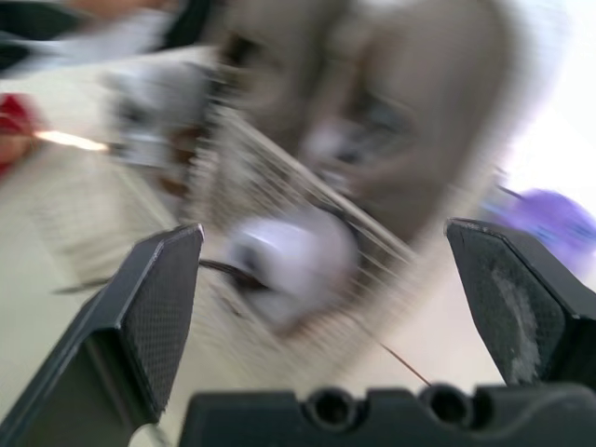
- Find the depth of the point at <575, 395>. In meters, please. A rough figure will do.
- Roughly 0.05m from the viewpoint.
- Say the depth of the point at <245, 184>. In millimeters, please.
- 269mm or so.
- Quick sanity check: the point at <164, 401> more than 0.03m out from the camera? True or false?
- true
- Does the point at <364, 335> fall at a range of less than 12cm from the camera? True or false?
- false
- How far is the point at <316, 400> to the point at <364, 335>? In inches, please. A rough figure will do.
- Best guess: 7in.
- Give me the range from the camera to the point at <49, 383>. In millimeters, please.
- Close to 52mm.
